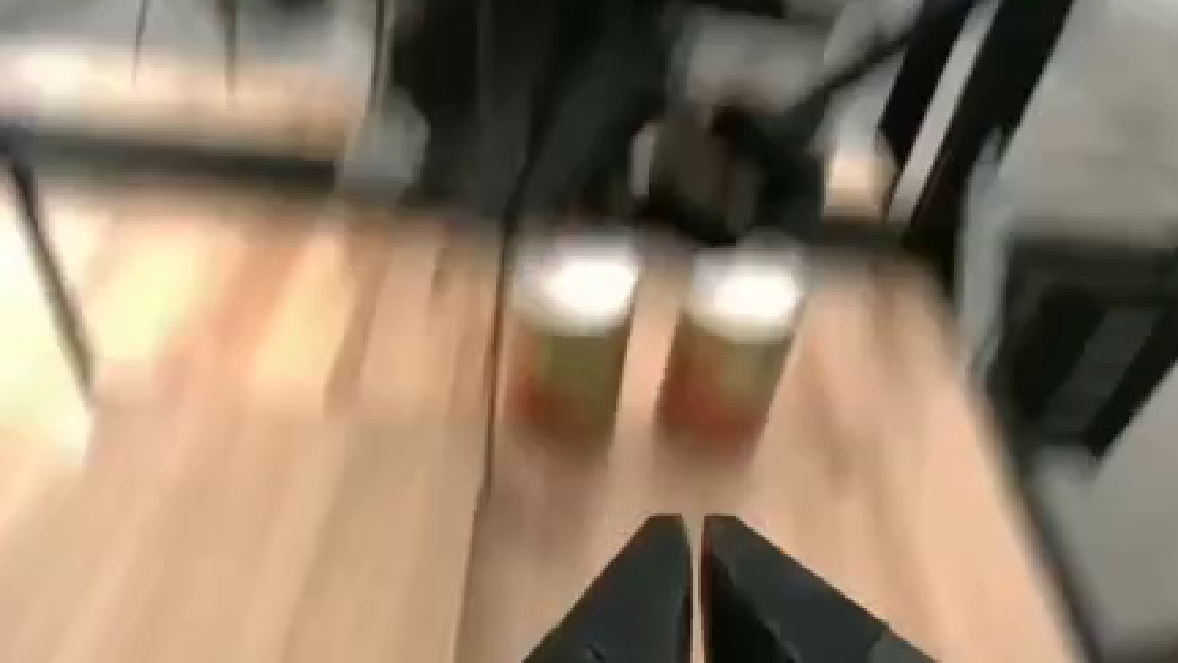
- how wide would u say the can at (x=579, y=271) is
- About 5.8 centimetres.
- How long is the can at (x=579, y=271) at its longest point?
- About 10.8 centimetres.
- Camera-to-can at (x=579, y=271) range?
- About 45.8 centimetres.
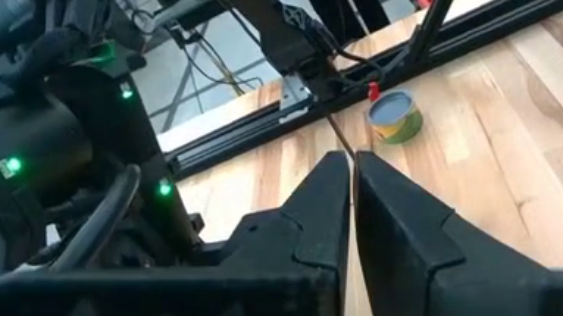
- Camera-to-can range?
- About 58.7 centimetres.
